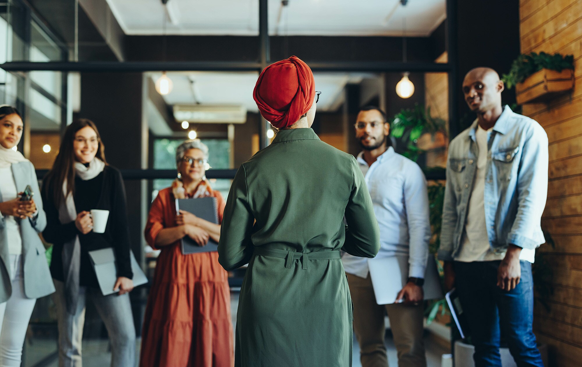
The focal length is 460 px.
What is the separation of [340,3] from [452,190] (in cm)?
209

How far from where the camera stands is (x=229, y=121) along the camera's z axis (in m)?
3.74

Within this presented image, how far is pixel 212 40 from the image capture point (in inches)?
143

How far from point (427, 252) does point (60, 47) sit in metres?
2.77

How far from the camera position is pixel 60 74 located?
10.7ft

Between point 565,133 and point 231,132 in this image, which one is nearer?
point 565,133

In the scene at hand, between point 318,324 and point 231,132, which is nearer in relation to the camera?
point 318,324

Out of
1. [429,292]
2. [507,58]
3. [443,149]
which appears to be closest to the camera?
[429,292]

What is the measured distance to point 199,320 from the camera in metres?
2.23

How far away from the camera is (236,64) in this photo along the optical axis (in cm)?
298

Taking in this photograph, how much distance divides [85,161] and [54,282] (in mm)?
617

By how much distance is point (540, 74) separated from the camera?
2.34 meters

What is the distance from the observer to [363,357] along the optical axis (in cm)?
231

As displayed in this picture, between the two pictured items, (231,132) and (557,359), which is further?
(231,132)

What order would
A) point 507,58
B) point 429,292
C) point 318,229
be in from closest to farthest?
point 318,229 → point 429,292 → point 507,58

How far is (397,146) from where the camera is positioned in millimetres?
4406

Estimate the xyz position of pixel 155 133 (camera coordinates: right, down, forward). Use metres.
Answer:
(-1.02, -0.38, 3.46)

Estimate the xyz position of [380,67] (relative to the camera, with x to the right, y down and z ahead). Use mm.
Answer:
(584, -755, 2994)

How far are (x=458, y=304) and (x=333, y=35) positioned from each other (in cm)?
221

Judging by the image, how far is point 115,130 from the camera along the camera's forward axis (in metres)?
3.77

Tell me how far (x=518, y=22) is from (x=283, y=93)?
232 centimetres

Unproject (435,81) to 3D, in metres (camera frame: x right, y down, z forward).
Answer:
(1.12, -0.79, 3.54)

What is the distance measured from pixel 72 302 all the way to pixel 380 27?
9.64 feet
